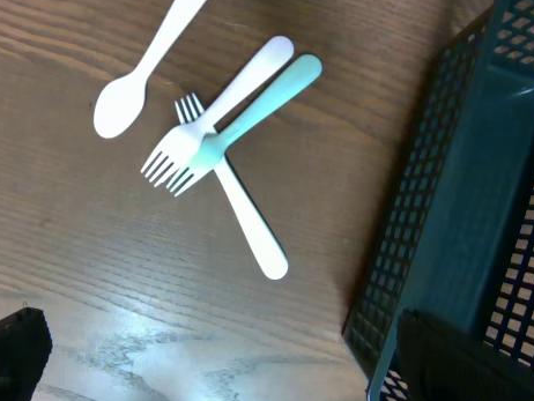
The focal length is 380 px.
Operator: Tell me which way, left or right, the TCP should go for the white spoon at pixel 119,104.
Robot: left
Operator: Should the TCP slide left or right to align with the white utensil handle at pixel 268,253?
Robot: right
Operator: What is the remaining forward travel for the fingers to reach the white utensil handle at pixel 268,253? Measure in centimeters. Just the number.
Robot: 18.3
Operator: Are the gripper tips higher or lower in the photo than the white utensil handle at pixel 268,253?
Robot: lower
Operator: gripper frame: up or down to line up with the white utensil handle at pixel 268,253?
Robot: down
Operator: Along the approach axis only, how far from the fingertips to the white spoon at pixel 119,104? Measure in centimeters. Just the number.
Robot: 22.6
